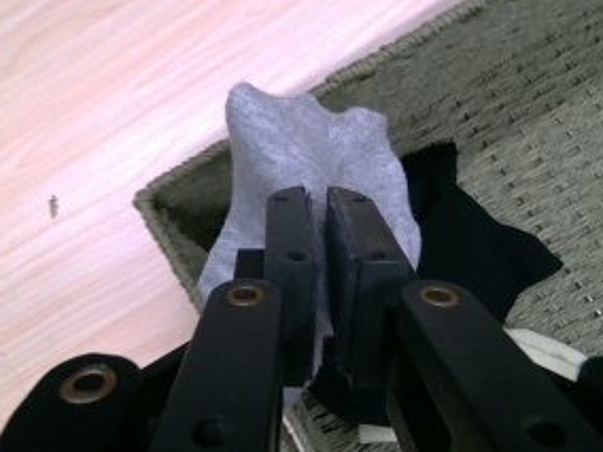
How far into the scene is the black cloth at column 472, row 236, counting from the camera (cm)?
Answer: 27.5
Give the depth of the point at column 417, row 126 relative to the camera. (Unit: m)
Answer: 0.305
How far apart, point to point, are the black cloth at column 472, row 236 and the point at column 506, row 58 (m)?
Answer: 0.121
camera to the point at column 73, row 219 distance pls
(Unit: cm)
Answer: 31.2
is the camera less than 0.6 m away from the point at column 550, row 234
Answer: yes
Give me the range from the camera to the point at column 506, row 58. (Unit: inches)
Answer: 11.8
